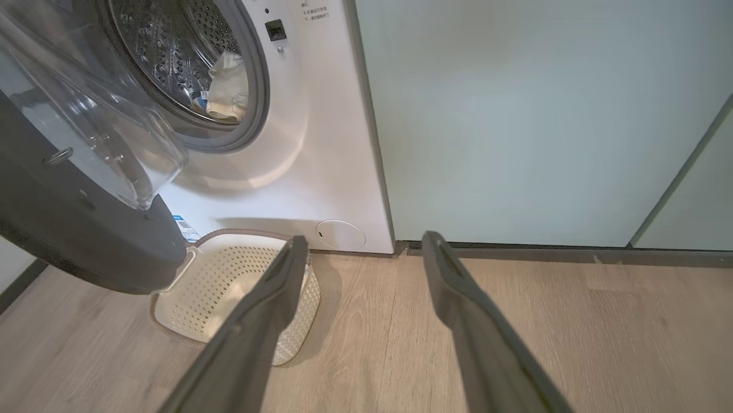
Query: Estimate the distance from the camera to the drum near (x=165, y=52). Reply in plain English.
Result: Estimated at 569 mm.
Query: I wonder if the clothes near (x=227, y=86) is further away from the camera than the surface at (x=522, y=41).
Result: yes
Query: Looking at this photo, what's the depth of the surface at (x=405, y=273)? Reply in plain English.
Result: About 599 mm from the camera.
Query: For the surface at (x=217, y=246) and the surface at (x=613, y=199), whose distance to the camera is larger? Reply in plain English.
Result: the surface at (x=217, y=246)
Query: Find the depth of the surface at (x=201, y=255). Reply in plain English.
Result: Close to 592 mm.
